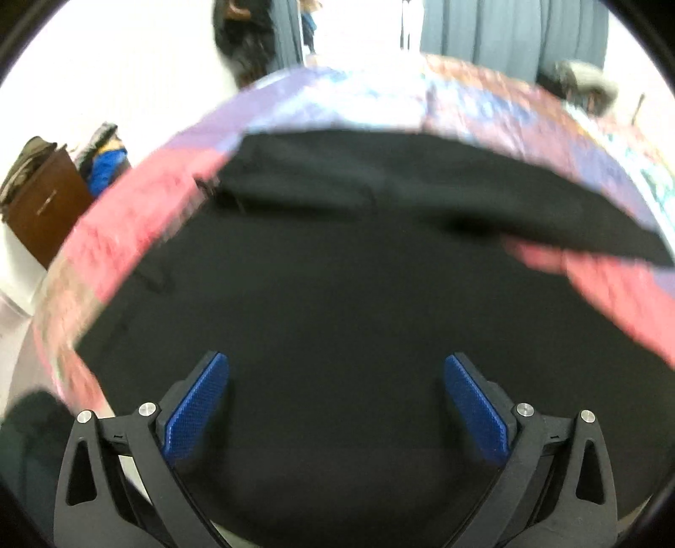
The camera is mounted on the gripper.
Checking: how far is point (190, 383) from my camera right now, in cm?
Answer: Looks like 8 cm.
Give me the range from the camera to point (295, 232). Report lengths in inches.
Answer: It's roughly 8 in from the lens.
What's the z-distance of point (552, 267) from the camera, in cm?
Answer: About 19 cm from the camera.
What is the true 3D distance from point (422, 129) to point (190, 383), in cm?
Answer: Straight line: 43 cm.
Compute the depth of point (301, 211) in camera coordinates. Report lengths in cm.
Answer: Close to 22 cm.
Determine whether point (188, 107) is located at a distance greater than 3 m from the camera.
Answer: No
